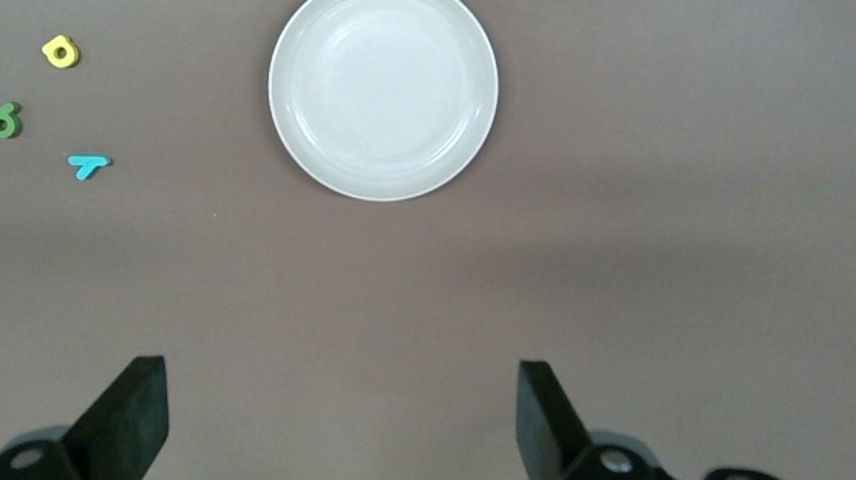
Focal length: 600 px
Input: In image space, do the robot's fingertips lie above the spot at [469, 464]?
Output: Yes.
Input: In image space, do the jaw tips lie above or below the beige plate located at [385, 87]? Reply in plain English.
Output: In the picture, the jaw tips are below the beige plate located at [385, 87].
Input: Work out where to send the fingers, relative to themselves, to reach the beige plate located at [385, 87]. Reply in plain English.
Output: I can touch the beige plate with my fingertips by moving 1.3 centimeters to the right, 7.8 centimeters up and 38.4 centimeters forward.
